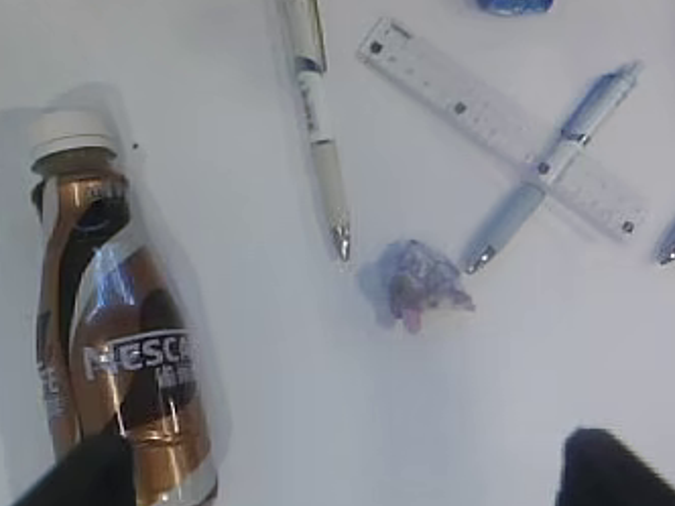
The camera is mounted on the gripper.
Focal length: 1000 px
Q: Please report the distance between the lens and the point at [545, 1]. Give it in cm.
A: The point at [545, 1] is at a depth of 49.8 centimeters.
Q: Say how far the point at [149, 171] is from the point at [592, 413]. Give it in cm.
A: The 3D distance between the point at [149, 171] and the point at [592, 413] comes to 23.9 centimeters.
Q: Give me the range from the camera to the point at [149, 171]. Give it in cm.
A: Measured from the camera, the point at [149, 171] is 43.8 centimeters away.
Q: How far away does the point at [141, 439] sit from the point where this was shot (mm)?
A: Relative to the camera, the point at [141, 439] sits at a depth of 365 millimeters.
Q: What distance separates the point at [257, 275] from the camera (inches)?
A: The depth of the point at [257, 275] is 17.5 inches.
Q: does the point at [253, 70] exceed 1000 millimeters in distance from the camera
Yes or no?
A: no
